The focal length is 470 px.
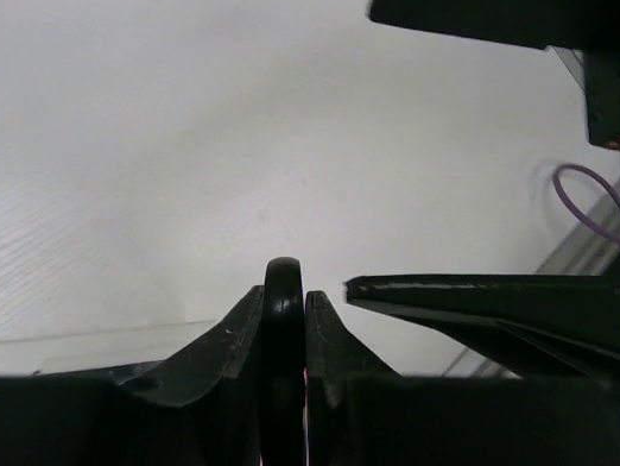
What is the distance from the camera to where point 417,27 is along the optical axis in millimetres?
155

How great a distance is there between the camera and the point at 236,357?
0.089 metres

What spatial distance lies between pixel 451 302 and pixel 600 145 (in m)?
0.090

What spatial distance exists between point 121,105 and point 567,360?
36.9 centimetres

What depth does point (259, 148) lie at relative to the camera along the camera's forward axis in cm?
41.4

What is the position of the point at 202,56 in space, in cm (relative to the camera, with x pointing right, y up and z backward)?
(-9.6, 15.7, -41.4)

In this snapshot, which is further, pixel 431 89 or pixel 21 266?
pixel 431 89

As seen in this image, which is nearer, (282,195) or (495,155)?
(282,195)

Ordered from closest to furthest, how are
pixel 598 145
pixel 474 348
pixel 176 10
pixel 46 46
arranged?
1. pixel 474 348
2. pixel 598 145
3. pixel 46 46
4. pixel 176 10

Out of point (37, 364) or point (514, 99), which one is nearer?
point (37, 364)

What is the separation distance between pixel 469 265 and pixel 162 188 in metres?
0.304

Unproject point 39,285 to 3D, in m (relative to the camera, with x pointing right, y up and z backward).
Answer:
(-0.194, -0.038, -0.327)

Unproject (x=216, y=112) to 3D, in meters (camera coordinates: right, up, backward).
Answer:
(-0.082, 0.105, -0.407)

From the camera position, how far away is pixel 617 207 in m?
0.569

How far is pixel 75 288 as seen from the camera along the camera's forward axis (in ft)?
1.101

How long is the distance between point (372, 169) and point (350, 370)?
0.382 m

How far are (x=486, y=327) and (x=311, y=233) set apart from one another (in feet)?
0.979

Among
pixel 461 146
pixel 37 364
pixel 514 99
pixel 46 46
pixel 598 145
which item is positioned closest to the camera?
pixel 598 145

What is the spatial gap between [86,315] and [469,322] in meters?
0.302

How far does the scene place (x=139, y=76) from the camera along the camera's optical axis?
15.30 inches

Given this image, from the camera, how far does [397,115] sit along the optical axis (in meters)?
0.477

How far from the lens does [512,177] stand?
51.7cm

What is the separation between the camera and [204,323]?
36.2 centimetres
